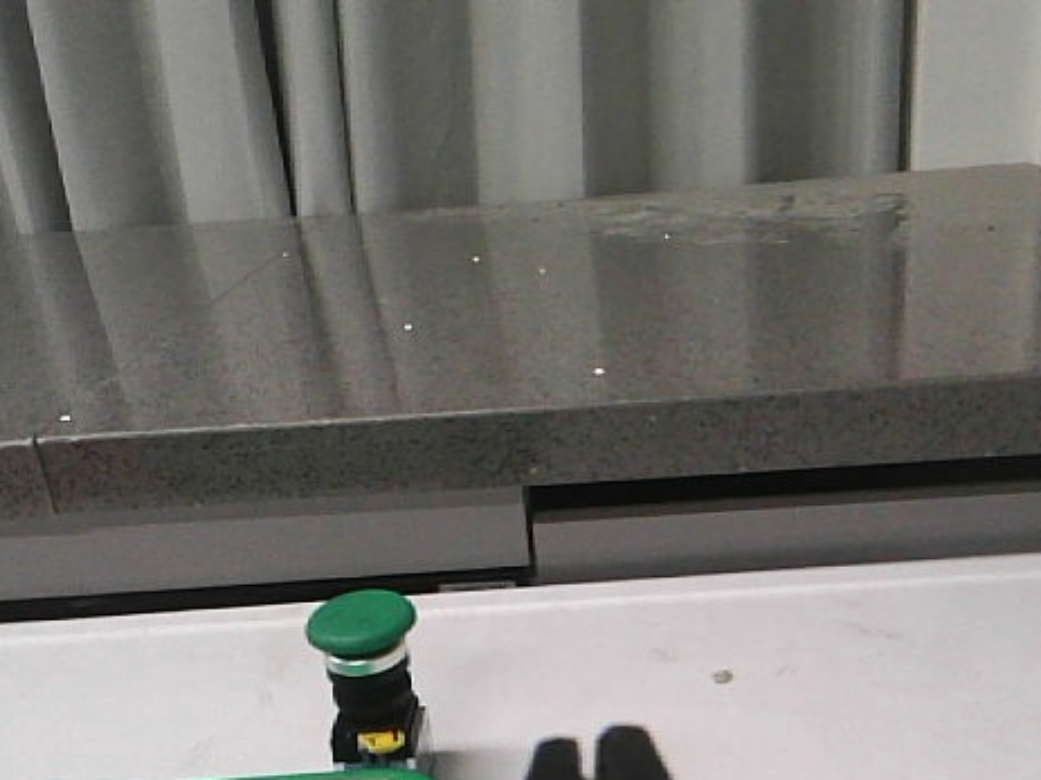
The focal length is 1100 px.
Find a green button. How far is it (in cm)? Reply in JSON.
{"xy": [360, 623], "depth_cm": 38.7}
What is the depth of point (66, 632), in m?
0.556
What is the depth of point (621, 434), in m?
0.522
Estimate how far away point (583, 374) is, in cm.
56.3
